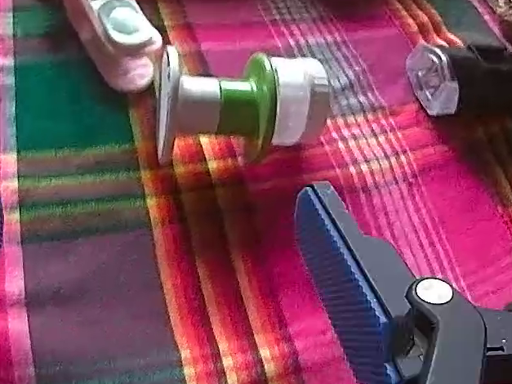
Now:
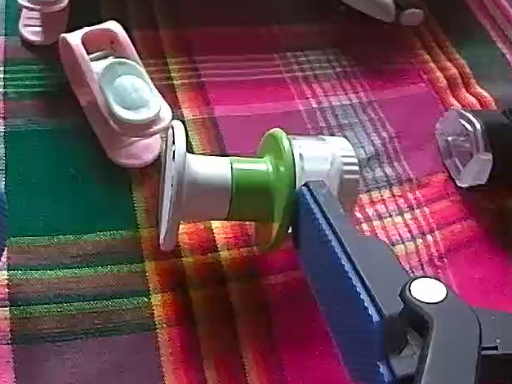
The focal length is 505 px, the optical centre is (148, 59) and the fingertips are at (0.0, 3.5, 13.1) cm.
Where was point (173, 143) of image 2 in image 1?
[168, 65]
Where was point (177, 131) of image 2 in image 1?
[171, 54]
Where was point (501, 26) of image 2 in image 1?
out of view
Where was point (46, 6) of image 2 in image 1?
out of view
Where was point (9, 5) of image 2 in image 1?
out of view
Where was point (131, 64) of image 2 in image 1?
out of view
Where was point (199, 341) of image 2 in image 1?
[191, 239]
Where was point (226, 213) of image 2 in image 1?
[215, 127]
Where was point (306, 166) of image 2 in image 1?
[284, 86]
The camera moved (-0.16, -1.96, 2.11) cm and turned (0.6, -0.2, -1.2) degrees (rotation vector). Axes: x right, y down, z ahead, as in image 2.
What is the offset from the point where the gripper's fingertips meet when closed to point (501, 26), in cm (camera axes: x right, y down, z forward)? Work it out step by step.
Match in image 1: out of view, so can't triangulate
Estimated depth: about 22.4 cm
Right of the camera: about 19.1 cm
Down from the camera: about -1.8 cm
Offset = (right, down, depth) - fingertips = (19.1, -1.8, 22.4) - (0.0, 3.5, 13.1) = (19.1, -5.3, 9.3) cm
Is that point where the fingertips would close? no
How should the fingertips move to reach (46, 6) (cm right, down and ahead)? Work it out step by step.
Match in image 1: out of view, so can't triangulate
Estimated depth: about 16.3 cm
Right of the camera = (x - centre x) * depth / focal length = (46 - 148) * 16.3 / 505 = -3.3 cm
Down from the camera = (y - centre y) * depth / focal length = (6 - 59) * 16.3 / 505 = -1.7 cm
Offset = (right, down, depth) - fingertips = (-3.3, -1.7, 16.3) - (0.0, 3.5, 13.1) = (-3.3, -5.2, 3.2) cm
Is that point where the fingertips would close? no
